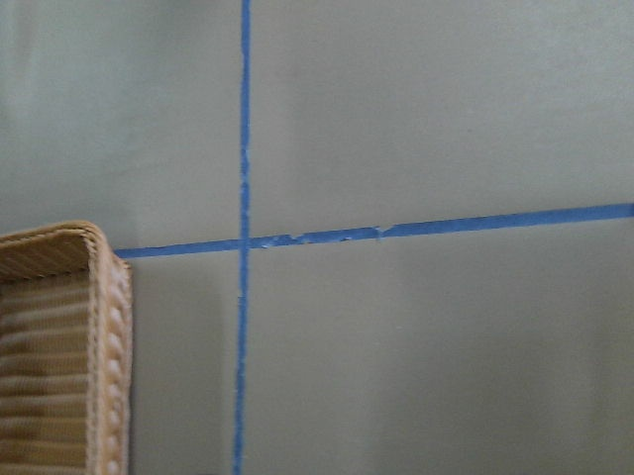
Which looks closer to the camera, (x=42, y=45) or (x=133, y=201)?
(x=133, y=201)

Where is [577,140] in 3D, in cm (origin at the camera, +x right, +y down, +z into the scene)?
(19.0, -7.1, 33.6)

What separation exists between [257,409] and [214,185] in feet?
0.693

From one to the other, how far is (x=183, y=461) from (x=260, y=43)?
401 millimetres

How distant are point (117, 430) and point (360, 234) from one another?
0.276 metres

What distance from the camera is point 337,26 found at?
426mm

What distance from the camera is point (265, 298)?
1.335 ft

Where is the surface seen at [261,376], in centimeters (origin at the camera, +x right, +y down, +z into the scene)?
(-5.0, 12.2, 39.7)

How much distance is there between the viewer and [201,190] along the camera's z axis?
452 millimetres

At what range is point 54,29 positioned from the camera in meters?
0.577

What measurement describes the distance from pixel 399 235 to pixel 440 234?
0.032 meters

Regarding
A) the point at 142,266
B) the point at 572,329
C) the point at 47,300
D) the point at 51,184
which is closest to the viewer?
the point at 572,329

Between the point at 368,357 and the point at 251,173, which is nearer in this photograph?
the point at 368,357

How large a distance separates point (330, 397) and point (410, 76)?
277mm

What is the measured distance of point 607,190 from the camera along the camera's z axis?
324mm

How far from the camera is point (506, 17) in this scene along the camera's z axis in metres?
0.370

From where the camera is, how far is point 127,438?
432 mm

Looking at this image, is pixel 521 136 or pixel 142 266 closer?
pixel 521 136

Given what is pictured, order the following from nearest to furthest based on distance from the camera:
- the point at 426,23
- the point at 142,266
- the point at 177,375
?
the point at 426,23 < the point at 177,375 < the point at 142,266

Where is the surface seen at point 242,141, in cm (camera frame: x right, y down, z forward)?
(-7.4, -9.2, 44.4)

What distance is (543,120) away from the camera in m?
0.347

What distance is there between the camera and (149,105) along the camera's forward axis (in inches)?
19.49

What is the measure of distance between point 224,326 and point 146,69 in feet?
0.982
